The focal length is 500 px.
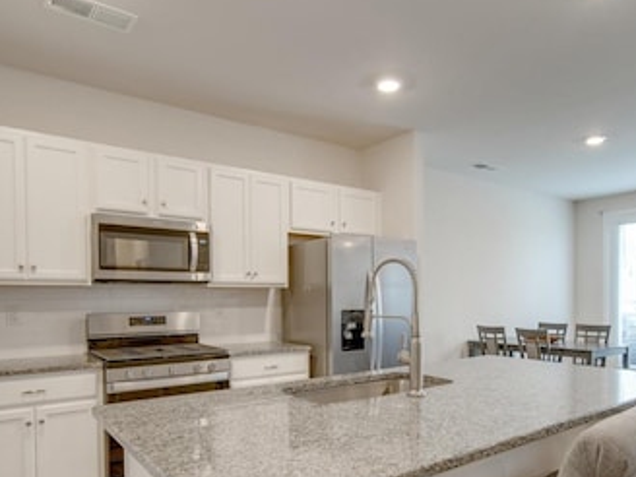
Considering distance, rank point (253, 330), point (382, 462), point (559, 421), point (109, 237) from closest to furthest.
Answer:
point (382, 462) → point (559, 421) → point (109, 237) → point (253, 330)

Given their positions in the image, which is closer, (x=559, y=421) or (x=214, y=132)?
(x=559, y=421)

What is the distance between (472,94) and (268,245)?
5.99 ft

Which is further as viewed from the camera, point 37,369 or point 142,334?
point 142,334

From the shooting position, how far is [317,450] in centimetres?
112

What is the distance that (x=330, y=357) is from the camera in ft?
11.8

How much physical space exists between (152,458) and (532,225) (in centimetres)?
636

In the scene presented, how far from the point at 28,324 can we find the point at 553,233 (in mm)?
6268

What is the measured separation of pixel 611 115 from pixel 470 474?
3.42 meters

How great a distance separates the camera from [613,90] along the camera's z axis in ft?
11.3

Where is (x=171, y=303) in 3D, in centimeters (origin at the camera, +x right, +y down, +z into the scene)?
(-106, 51, 372)

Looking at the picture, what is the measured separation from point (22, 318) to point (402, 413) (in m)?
2.73

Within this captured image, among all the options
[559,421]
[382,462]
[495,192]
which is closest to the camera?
[382,462]

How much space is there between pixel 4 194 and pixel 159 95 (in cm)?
126

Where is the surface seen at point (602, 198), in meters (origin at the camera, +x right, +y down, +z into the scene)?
(3.99, -0.51, 6.80)

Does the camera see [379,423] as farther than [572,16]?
No

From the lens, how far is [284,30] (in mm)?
2862

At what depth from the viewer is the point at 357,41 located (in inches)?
116

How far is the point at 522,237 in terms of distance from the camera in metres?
6.36

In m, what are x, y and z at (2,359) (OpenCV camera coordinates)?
(-1.90, 0.77, 3.10)

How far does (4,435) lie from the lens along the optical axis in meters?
2.64

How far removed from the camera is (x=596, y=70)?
3178 mm

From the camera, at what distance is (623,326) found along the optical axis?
6.37 meters
